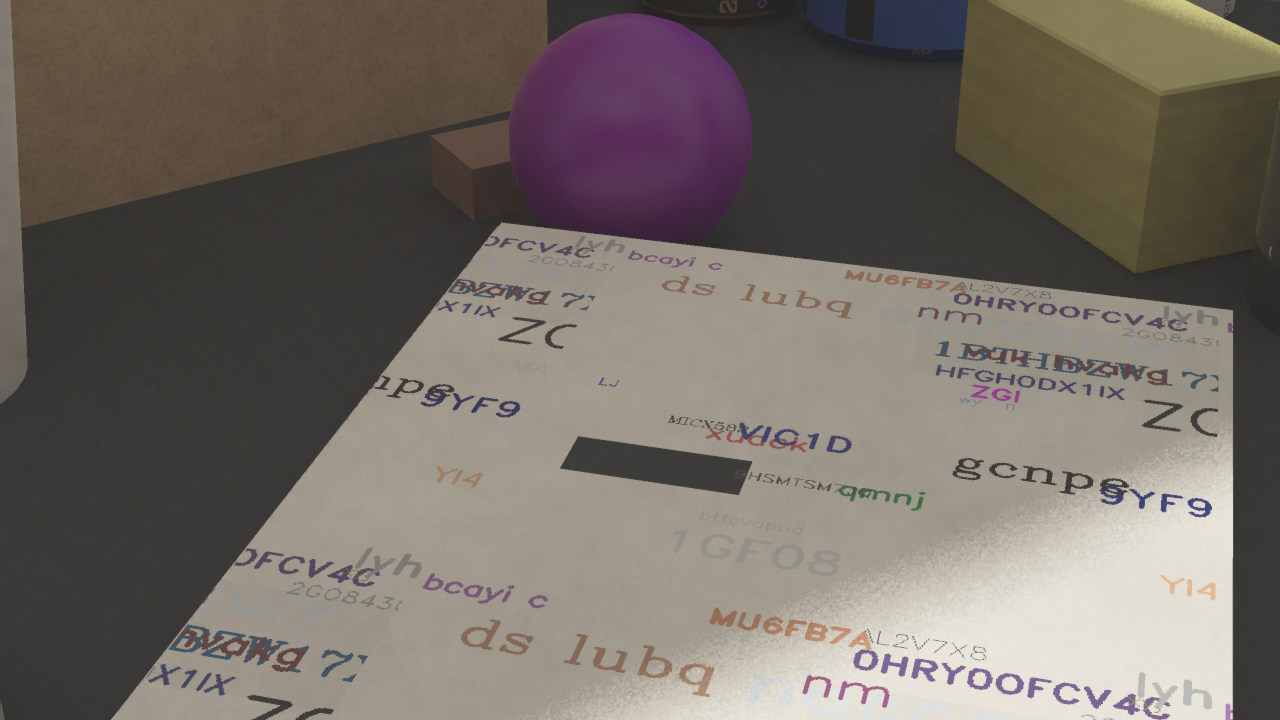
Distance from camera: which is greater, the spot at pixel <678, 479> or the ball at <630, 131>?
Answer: the ball at <630, 131>
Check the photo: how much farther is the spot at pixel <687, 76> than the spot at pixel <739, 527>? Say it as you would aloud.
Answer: one hundred four millimetres
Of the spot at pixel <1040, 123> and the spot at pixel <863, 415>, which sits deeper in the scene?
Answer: the spot at pixel <1040, 123>
